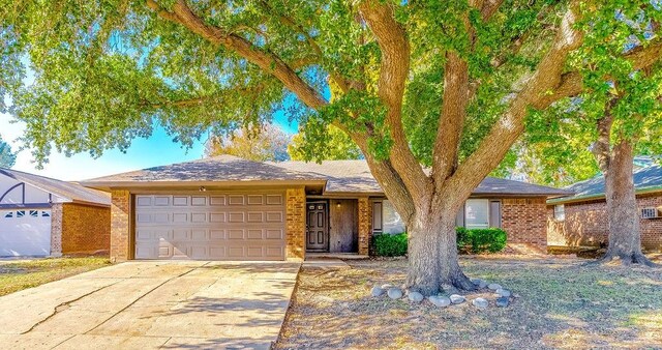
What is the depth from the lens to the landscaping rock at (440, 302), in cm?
636.5
